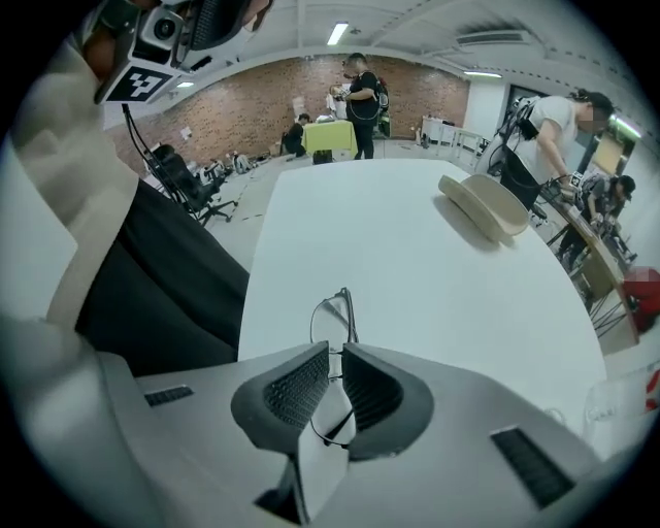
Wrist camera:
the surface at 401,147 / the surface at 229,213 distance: 4.100 meters
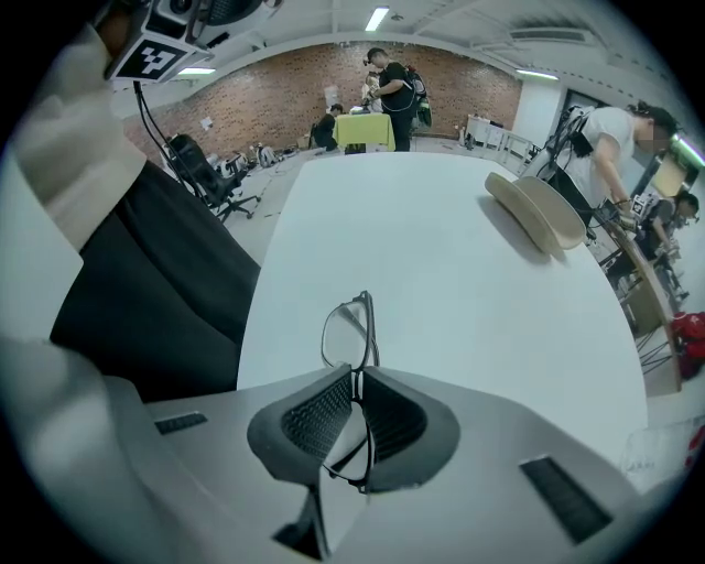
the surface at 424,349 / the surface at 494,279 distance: 0.121 meters
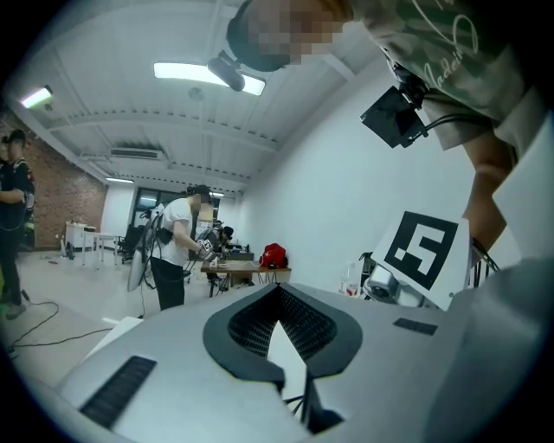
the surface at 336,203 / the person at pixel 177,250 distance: 1.444 meters
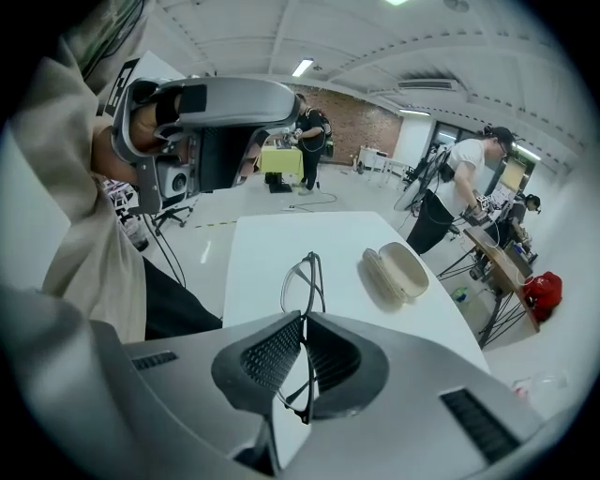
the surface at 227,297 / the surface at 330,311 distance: 0.229 meters
